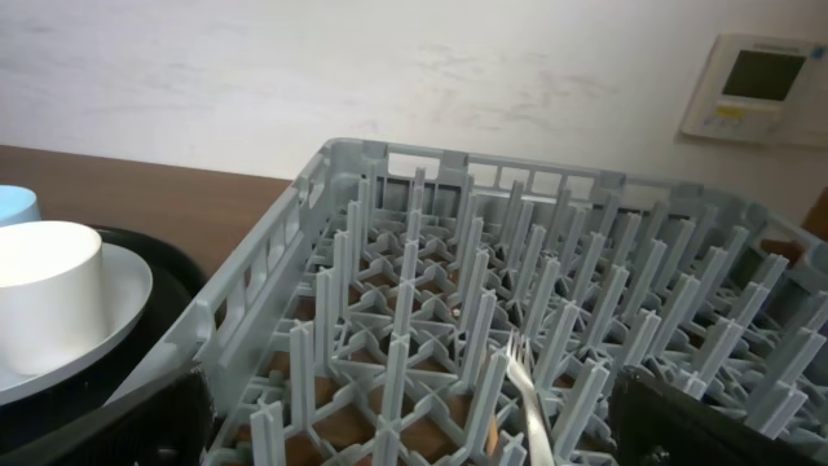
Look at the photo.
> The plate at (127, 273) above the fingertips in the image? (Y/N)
Y
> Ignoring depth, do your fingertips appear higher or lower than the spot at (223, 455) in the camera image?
higher
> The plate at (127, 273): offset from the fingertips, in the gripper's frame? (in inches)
left 9.8 inches / down 4.5 inches / forward 9.5 inches
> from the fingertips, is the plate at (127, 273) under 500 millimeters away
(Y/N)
Y
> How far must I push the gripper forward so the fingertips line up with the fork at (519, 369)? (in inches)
6.4 inches
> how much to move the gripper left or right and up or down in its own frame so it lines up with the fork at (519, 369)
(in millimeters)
right 78 millimeters / down 146 millimeters
